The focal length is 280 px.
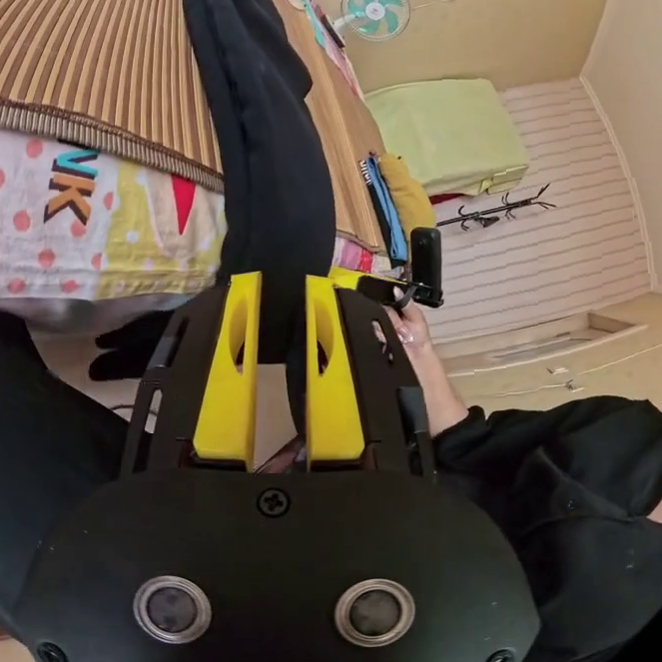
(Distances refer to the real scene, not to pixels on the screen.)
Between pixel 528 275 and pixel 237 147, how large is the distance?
8.943 feet

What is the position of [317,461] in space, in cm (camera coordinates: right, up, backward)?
(-0.3, -3.2, -6.6)

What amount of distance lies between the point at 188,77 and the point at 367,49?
210.1cm

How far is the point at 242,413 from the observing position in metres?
0.071

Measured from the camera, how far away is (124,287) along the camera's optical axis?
5.58 inches

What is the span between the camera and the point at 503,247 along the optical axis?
2190 millimetres

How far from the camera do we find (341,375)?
0.084m

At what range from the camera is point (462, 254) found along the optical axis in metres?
2.323

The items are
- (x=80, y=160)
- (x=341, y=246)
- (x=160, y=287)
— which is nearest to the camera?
(x=80, y=160)

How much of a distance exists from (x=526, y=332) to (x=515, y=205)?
1.095 metres

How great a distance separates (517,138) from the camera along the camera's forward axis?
166.8 cm

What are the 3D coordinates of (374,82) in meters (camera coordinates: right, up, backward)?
(0.433, 1.913, -1.674)

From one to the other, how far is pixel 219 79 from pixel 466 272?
2560 millimetres

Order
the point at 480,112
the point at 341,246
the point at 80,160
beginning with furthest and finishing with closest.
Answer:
the point at 480,112
the point at 341,246
the point at 80,160

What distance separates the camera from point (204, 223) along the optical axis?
0.174m

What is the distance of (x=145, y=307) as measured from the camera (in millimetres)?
188

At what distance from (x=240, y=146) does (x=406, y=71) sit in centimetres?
240.9

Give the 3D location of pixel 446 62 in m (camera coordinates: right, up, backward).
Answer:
(1.030, 2.011, -1.483)

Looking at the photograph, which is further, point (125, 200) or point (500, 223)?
point (500, 223)

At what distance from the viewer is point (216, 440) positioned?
6.4cm

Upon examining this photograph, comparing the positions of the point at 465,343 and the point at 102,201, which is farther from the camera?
the point at 465,343

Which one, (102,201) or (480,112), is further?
(480,112)

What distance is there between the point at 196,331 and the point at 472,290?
8.688ft
